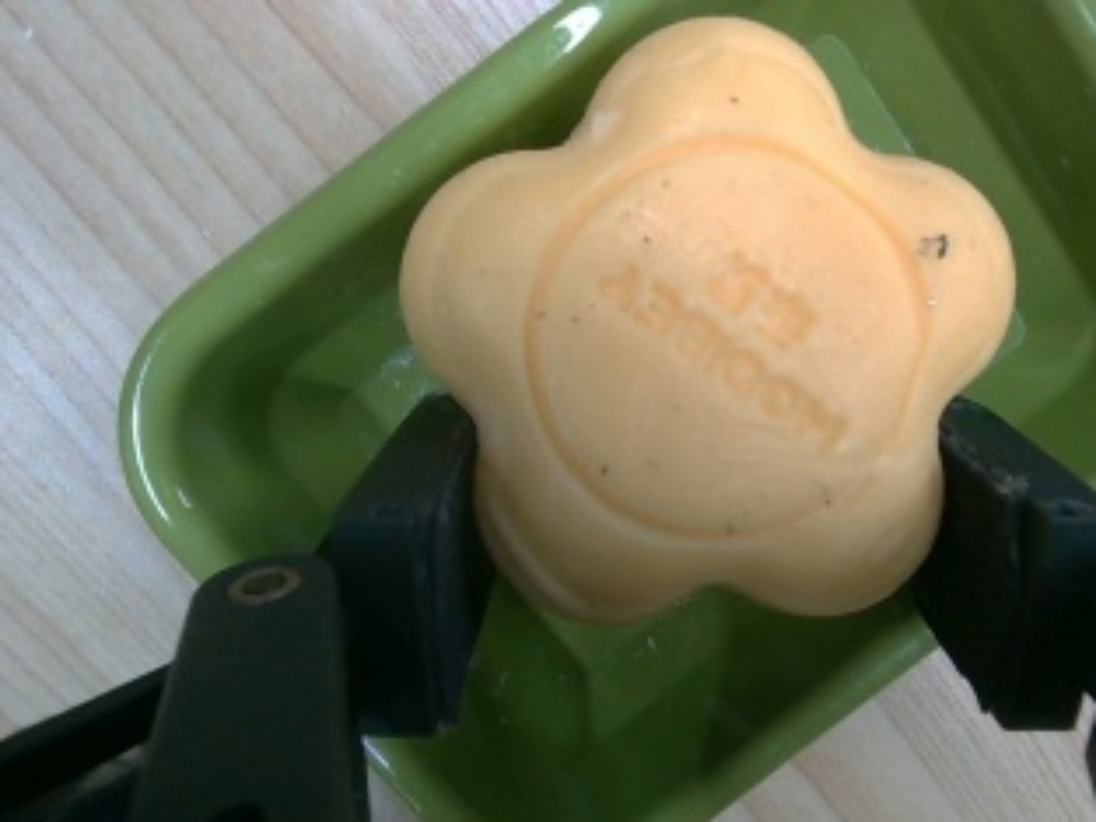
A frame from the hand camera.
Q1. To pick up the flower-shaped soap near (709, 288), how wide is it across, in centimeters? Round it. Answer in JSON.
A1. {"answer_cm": 6}

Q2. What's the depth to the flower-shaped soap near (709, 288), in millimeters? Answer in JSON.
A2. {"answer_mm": 66}

